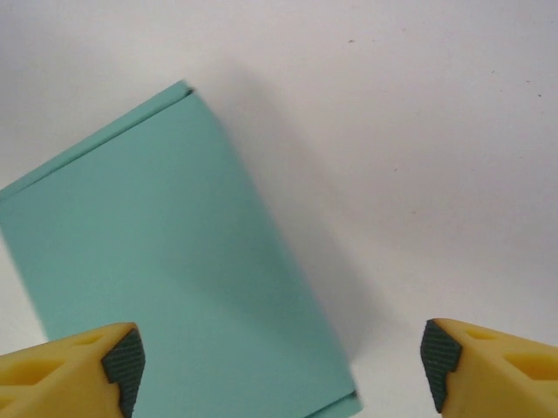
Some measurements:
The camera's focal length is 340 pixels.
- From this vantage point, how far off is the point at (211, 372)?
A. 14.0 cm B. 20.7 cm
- A. 14.0 cm
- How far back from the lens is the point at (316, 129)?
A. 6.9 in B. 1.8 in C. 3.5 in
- A. 6.9 in
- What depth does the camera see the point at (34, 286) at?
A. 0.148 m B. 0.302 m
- A. 0.148 m
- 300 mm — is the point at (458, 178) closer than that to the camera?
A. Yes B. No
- A. Yes
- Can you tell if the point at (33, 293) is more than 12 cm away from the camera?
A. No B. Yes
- B. Yes
